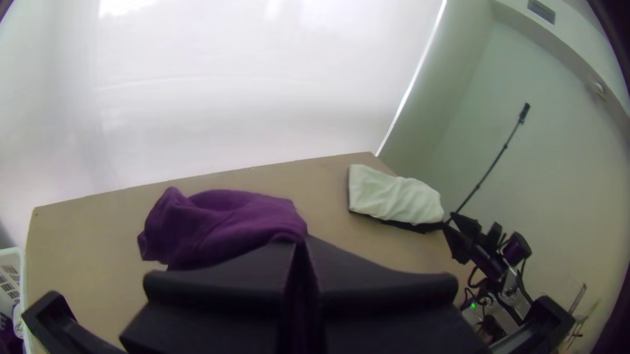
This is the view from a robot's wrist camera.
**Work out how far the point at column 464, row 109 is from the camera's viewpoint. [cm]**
133.8 cm.

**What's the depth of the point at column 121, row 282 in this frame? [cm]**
28.3 cm.

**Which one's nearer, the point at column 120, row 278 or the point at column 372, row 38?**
The point at column 120, row 278.

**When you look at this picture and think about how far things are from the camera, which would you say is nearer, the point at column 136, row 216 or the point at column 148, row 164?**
The point at column 136, row 216.

